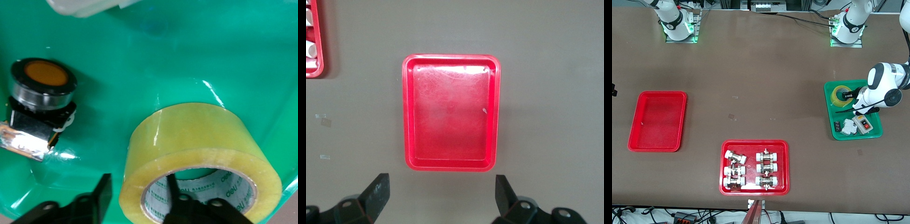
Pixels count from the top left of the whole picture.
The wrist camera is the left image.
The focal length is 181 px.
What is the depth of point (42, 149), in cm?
12.3
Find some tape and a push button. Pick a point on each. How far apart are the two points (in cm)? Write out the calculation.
Tape: at (200, 135), depth ≈ 11.1 cm
Push button: at (45, 79), depth ≈ 10.2 cm
Gap across the image ≈ 9.7 cm
Depth gap = 11.1 - 10.2 = 0.9 cm
Distance = √(gap across the image² + depth gap²) = √(9.7² + 0.9²) = 9.7 cm
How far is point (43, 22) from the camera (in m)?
0.105
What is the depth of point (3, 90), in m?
0.127
